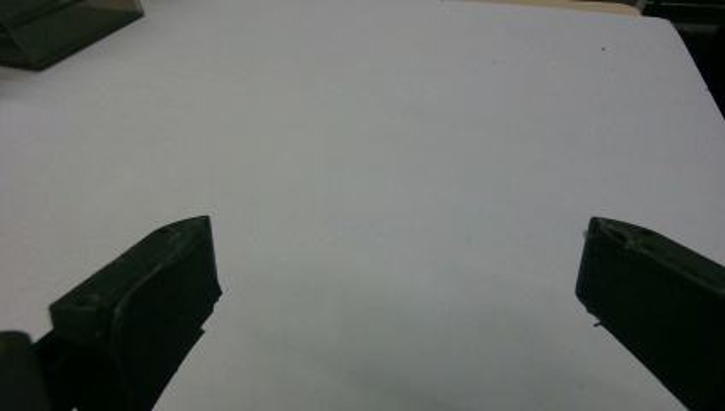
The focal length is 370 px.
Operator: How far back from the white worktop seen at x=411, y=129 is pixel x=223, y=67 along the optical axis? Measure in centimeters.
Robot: 7.2
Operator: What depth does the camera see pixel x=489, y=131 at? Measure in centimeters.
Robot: 22.6
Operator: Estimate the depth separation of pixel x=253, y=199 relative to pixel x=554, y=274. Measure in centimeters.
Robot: 4.1
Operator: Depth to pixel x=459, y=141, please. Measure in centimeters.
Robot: 22.0
